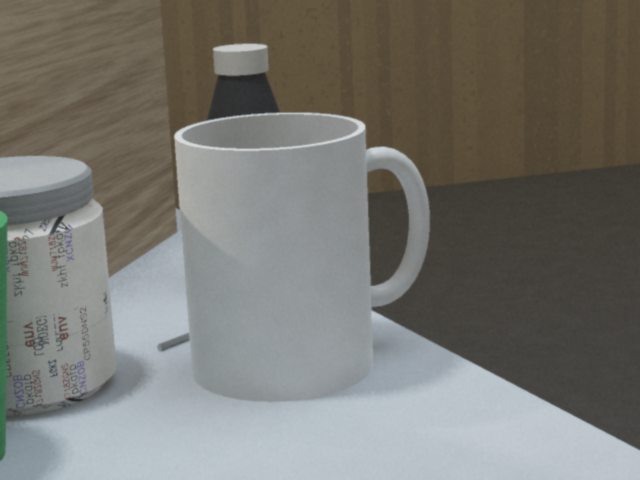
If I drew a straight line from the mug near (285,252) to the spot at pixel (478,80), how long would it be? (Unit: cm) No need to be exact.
410
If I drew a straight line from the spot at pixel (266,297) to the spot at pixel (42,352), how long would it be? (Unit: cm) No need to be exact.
10
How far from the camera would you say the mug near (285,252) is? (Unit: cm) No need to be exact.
56
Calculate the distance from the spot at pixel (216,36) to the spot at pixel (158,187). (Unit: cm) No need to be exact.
353
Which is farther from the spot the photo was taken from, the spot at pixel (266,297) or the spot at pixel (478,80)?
spot at pixel (478,80)
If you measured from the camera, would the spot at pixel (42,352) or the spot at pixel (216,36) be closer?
spot at pixel (42,352)
